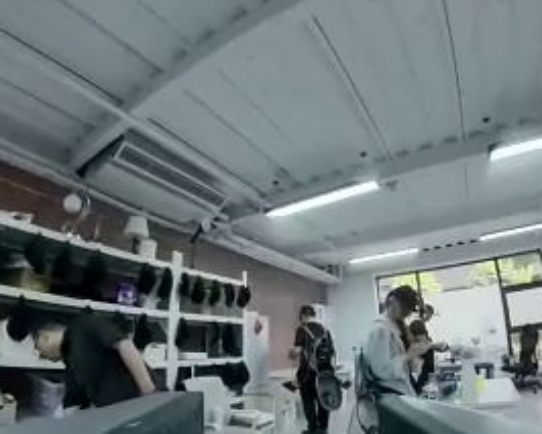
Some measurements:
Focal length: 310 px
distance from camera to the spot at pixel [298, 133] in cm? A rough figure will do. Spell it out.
Two hundred sixty-two centimetres
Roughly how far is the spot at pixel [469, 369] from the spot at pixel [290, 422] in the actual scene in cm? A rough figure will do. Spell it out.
Three hundred five centimetres
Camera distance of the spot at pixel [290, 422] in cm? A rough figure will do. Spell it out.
Three hundred fifty-four centimetres
